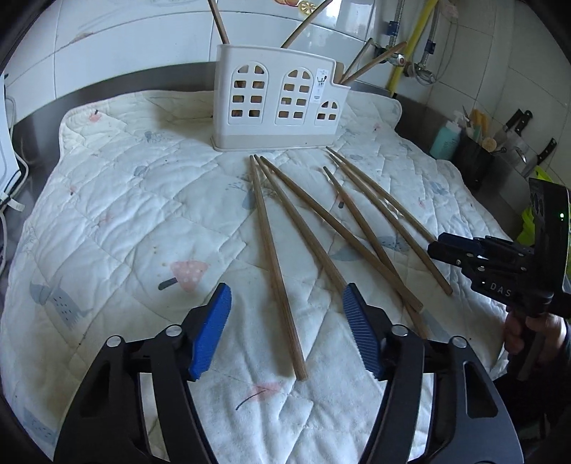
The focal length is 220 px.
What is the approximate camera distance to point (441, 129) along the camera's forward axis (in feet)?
1.463

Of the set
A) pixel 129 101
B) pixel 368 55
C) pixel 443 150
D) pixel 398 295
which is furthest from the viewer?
pixel 443 150

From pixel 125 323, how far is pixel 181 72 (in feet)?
1.240

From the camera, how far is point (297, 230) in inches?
7.42

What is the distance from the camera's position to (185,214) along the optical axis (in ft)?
0.584

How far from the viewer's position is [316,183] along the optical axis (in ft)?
0.809

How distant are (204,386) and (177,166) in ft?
0.740

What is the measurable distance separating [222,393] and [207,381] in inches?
0.42

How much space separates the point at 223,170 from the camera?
9.26 inches

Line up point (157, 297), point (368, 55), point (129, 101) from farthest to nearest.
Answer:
point (368, 55) > point (129, 101) > point (157, 297)

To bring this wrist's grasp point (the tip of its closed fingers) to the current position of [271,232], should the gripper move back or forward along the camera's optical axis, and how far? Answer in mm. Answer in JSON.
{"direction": "forward", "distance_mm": 52}

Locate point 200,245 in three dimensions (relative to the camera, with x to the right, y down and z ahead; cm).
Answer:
(-6.7, 1.1, 15.9)

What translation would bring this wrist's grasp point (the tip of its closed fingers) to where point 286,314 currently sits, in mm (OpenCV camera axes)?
(-1, 18, 2)

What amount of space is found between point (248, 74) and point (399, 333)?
10.77 inches

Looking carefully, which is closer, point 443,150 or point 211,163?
point 211,163

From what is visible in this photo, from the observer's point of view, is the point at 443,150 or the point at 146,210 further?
the point at 443,150

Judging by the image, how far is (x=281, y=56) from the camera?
19.8cm

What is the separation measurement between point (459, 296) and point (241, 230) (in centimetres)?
22.1

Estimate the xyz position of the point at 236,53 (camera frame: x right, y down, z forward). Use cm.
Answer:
(-5.7, -19.7, 18.0)

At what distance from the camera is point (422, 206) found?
0.853ft

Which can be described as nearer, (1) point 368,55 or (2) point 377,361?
(2) point 377,361

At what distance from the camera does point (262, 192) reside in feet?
0.715

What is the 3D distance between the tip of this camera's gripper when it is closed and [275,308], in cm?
1.8

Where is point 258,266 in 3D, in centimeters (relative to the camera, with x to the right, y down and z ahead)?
(-2.1, 2.6, 15.6)

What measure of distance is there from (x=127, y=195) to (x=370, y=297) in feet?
0.804

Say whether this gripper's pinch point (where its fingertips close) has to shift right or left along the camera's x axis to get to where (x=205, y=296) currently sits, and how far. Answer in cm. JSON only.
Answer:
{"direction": "left", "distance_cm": 5.4}

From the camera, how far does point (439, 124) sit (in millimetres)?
506
